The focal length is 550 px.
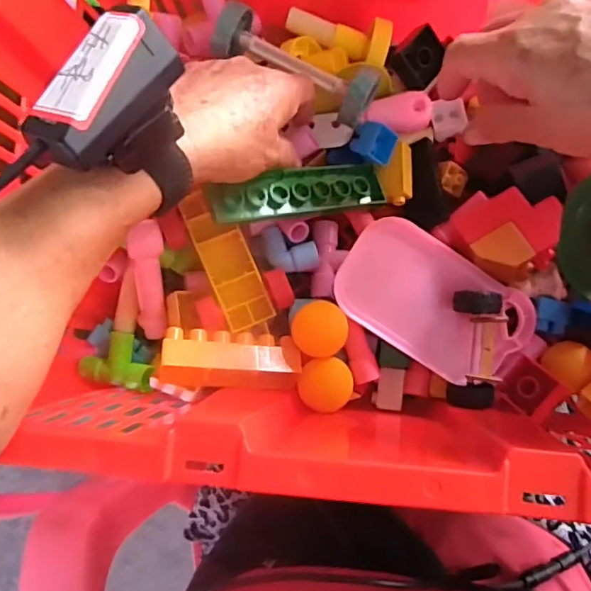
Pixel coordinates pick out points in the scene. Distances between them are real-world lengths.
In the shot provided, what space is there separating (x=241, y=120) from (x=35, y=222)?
4.67 inches

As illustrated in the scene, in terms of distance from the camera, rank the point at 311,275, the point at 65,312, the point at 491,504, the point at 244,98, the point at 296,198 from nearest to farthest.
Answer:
the point at 491,504, the point at 65,312, the point at 244,98, the point at 296,198, the point at 311,275

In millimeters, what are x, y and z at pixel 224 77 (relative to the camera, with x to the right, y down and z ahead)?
(-39, -121, 317)

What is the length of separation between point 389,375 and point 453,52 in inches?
8.15

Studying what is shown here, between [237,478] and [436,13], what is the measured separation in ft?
1.109

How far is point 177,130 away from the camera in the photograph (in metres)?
0.260

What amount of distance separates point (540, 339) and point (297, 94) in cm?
22.7

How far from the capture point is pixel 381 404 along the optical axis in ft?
1.257

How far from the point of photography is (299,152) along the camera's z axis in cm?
38.2

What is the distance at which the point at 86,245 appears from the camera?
26.0 cm

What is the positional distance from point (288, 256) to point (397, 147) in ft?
0.368

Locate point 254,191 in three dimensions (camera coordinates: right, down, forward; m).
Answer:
(-0.026, -0.065, 0.356)

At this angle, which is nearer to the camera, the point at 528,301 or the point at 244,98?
the point at 244,98

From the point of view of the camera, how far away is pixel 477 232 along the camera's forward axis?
0.357 metres

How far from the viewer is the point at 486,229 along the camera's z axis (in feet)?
1.170

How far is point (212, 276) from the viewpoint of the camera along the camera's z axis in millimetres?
369

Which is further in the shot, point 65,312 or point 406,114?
point 406,114

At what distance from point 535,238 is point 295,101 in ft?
0.567

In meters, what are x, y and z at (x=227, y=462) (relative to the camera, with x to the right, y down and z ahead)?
(-0.031, 0.077, 0.249)

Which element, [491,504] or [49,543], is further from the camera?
[49,543]

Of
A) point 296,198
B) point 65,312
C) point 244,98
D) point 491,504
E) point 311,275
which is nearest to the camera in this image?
point 491,504

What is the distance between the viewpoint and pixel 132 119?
24.3 centimetres

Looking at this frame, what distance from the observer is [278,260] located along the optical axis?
0.380 m
